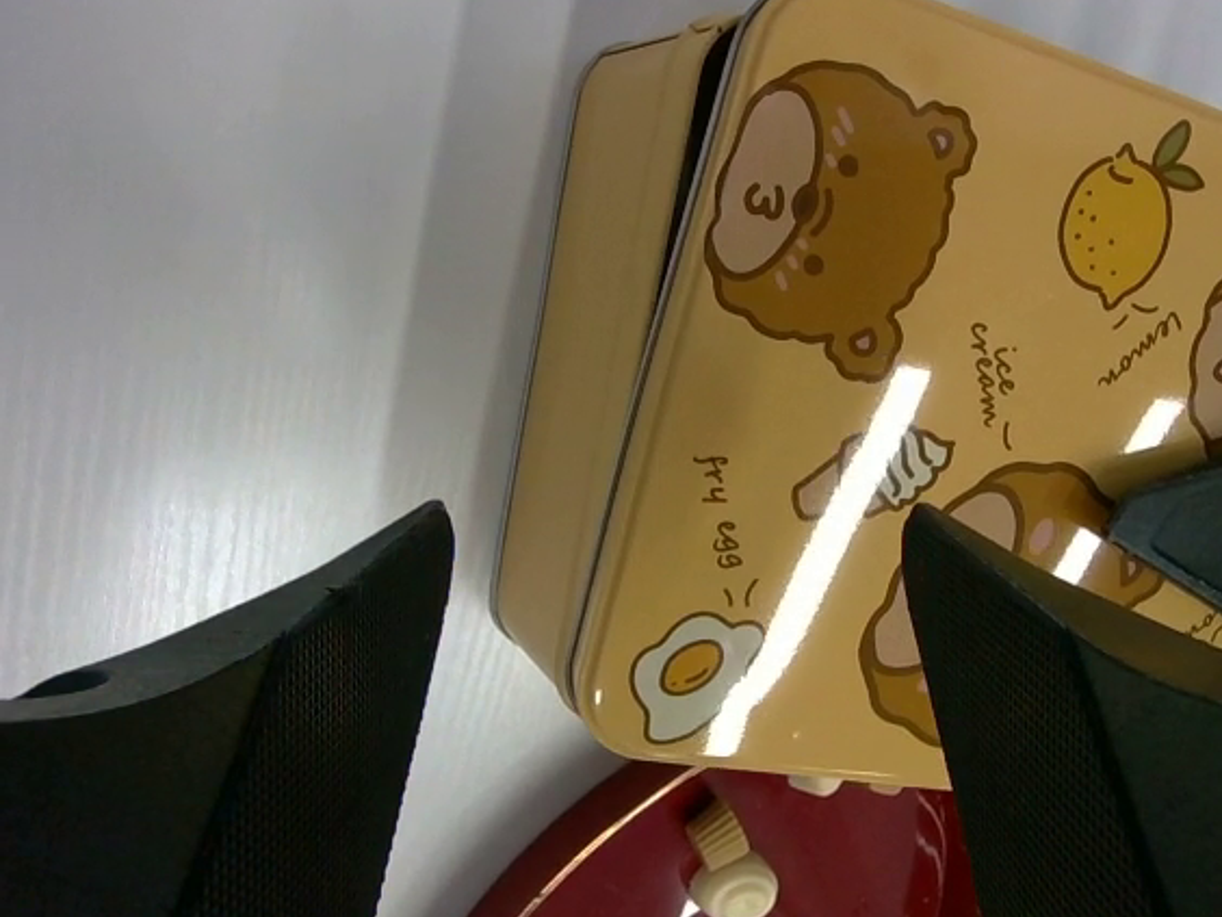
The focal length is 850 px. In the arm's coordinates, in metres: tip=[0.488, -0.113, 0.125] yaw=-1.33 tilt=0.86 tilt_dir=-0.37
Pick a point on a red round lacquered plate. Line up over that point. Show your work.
Red round lacquered plate: pixel (869, 866)
Spot straight below the gripper: (464, 428)
Offset right in the picture ≈ 0.177 m
Offset up in the picture ≈ -0.224 m
Picture right, in the arm's axes = (cos(yaw), sin(yaw)) = (cos(-1.33), sin(-1.33)) = (0.238, -0.971)
Picture up, in the arm's axes = (-sin(yaw), cos(yaw)) = (0.971, 0.238)
Move = offset right × picture right + offset up × picture up = 0.177 × (0.238, -0.971) + (-0.224) × (0.971, 0.238) = (-0.175, -0.225) m
New position = tip + move = (0.488, -0.113) + (-0.175, -0.225) = (0.313, -0.338) m
Length of the move = √((-0.175)² + (-0.225)²) = 0.285 m
Lined up already (within 0.02 m)? 0.285 ≥ 0.02, so no
